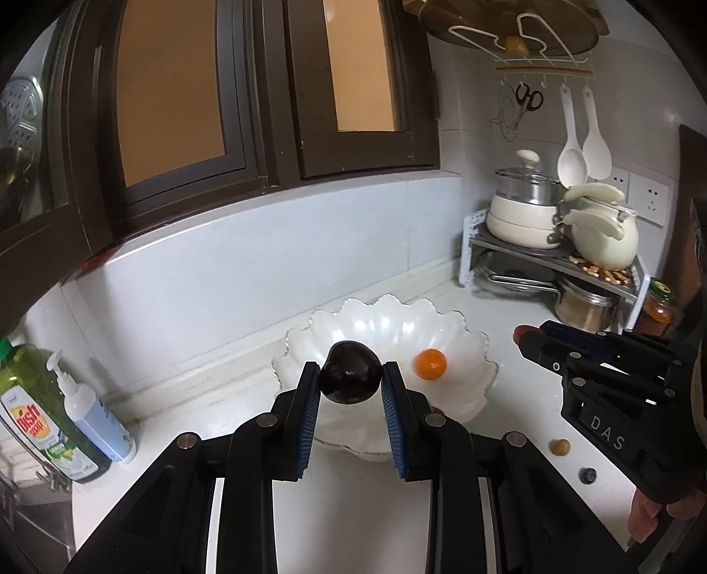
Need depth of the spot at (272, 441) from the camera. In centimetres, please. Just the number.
6.9

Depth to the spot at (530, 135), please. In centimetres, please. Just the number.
40.2

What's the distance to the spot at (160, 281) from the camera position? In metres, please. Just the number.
0.297

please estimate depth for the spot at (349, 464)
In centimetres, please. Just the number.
27.2

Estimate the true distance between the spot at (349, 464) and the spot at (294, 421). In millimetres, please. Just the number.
248

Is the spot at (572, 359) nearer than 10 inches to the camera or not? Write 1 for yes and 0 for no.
1

